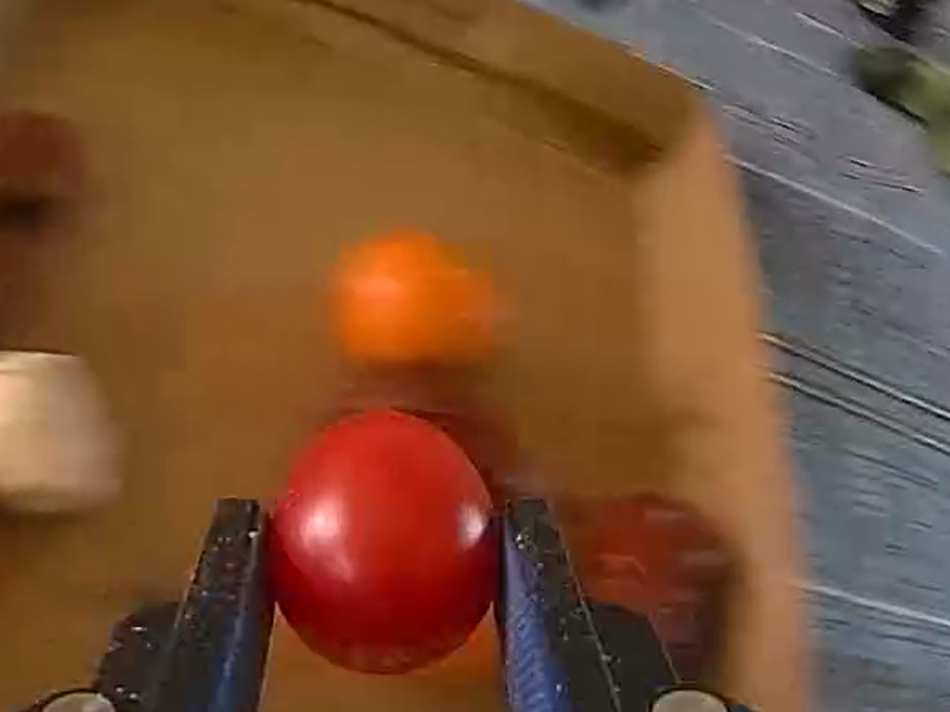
Input: In a selfie-style mirrored version of this photo, is the cardboard tray at pixel (279, 92) on the left side?
Output: no
Input: Is the cardboard tray at pixel (279, 92) most distant from the right or left edge of the photo?
Output: right
